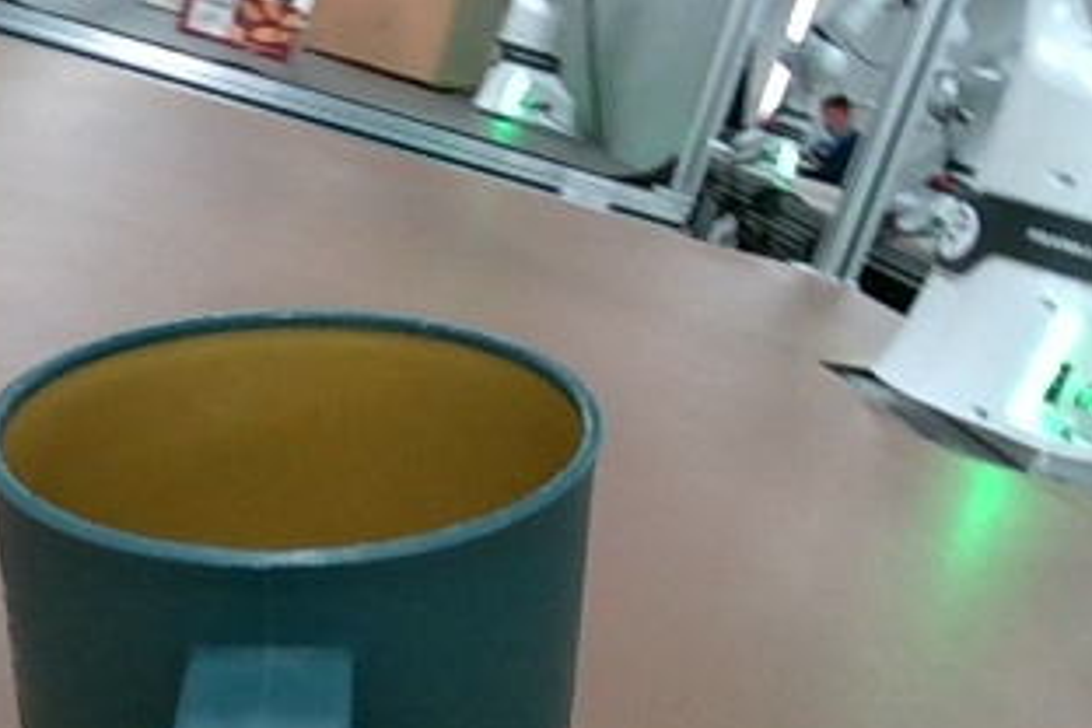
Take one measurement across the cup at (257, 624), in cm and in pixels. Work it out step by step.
True size ≈ 6.8 cm
Edges: (9, 612), (576, 641)
Size in the image = √((576 - 9)² + (641 - 612)²) = 568 px
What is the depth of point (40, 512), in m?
0.15
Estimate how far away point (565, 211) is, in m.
1.33
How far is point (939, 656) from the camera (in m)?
0.46
